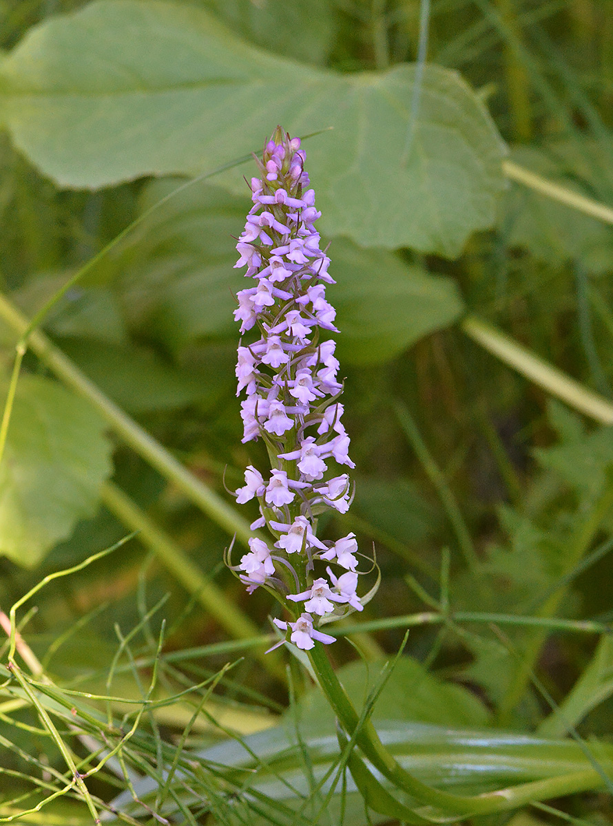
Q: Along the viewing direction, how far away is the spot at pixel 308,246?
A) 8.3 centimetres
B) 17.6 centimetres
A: B
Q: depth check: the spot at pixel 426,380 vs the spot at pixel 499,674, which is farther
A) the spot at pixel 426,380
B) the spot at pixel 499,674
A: A
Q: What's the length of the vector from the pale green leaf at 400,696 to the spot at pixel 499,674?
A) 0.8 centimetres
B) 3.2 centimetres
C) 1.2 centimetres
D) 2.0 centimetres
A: B
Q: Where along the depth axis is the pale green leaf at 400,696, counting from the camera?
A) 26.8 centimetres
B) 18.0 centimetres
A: A
